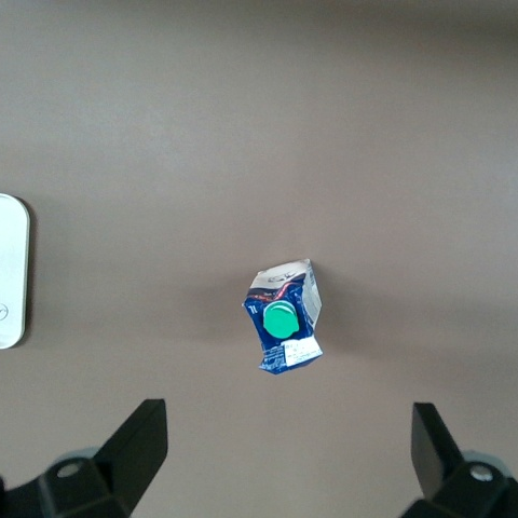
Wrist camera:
What's the lateral misalignment of the milk at (284, 317) relative to the jaws, in centimetres? Return JSON. Positive means right. -> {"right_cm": -2.1}
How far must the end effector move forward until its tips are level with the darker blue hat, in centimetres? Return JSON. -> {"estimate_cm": null}
